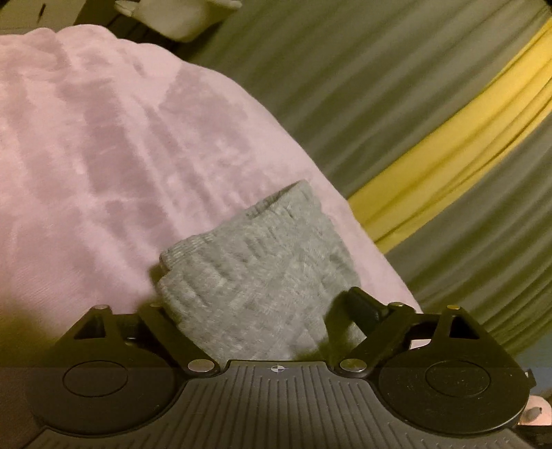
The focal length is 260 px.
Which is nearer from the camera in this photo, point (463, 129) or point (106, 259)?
point (106, 259)

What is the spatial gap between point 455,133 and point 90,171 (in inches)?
52.37

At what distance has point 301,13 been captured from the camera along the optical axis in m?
0.939

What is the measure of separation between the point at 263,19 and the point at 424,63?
2.679 feet

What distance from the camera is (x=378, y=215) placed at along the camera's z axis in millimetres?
1222

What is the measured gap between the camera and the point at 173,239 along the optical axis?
15.2cm

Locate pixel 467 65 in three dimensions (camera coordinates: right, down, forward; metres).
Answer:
(0.889, -0.754, 0.765)

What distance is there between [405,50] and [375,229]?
2.959 ft

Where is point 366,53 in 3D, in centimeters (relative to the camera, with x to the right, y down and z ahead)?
(41.0, -79.1, 92.6)

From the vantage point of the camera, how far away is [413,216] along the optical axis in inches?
45.81

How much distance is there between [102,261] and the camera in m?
0.107

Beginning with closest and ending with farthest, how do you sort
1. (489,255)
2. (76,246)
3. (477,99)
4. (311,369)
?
1. (311,369)
2. (76,246)
3. (477,99)
4. (489,255)

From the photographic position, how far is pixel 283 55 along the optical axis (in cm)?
104.5

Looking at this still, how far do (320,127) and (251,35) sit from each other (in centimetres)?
61.9

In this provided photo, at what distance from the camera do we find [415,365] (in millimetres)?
54

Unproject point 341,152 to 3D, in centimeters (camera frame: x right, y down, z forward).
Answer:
(30.5, -35.1, 114.6)

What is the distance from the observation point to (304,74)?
1051 mm

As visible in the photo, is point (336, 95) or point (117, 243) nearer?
point (117, 243)

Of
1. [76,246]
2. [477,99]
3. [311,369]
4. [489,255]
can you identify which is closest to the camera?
[311,369]

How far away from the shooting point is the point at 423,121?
959 mm

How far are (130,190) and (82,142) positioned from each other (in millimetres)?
50

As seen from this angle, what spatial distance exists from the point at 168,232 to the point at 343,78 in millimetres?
1154

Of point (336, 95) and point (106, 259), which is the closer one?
point (106, 259)
